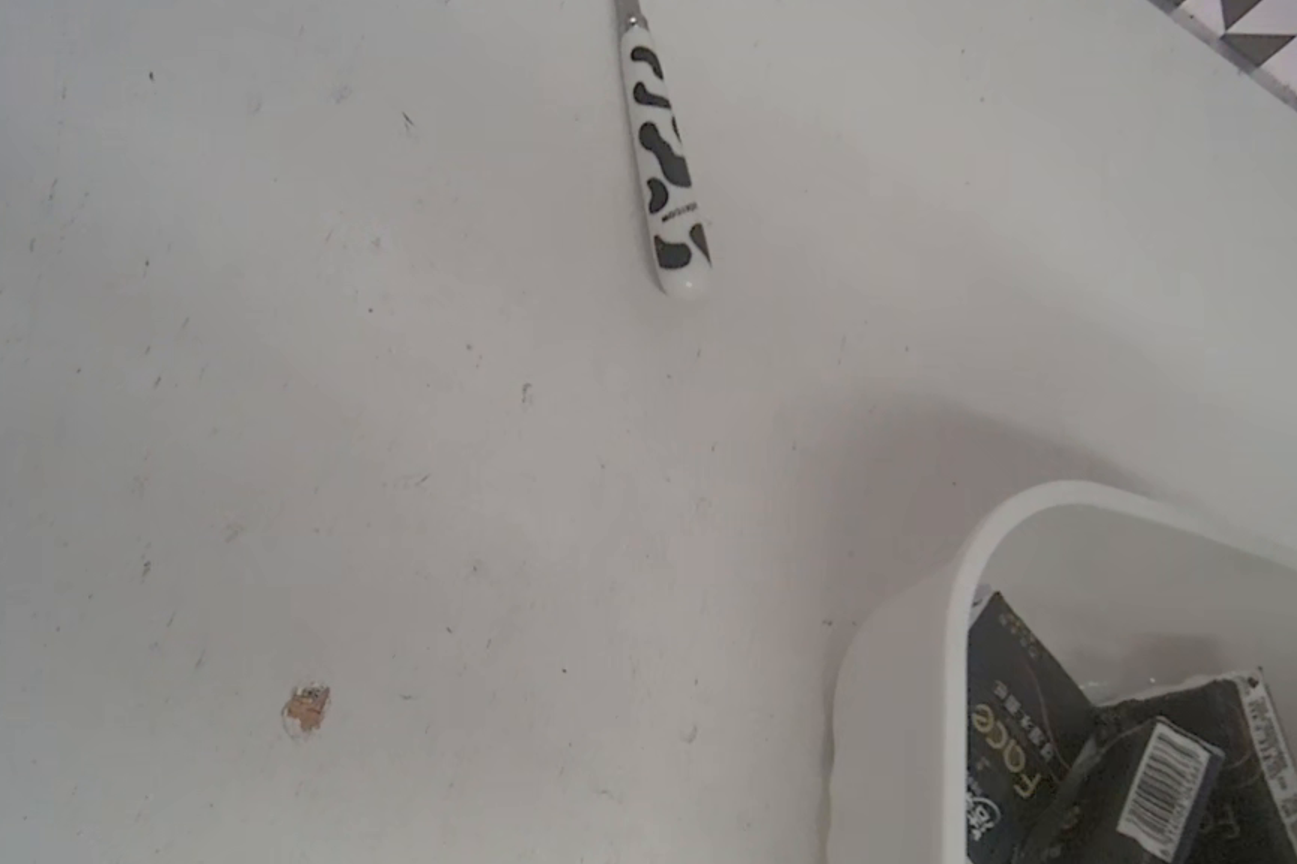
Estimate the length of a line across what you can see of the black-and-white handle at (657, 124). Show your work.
Physical span ~ 8.9 cm
Opposite edges: (638, 20), (688, 294)
Span in pixels = sqrt((688 - 638)**2 + (294 - 20)**2) = 279 px
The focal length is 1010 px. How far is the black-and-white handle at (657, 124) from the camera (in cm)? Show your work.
Distance = focal length * physical span / span in pixels = 1010 * 8.9 / 279 = 32.2 cm
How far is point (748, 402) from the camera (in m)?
0.30
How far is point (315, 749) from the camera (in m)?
0.23
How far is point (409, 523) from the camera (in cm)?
25.5
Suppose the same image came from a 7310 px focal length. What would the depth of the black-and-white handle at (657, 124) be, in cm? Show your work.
Distance = focal length * physical span / span in pixels = 7310 * 8.9 / 279 = 233.2 cm
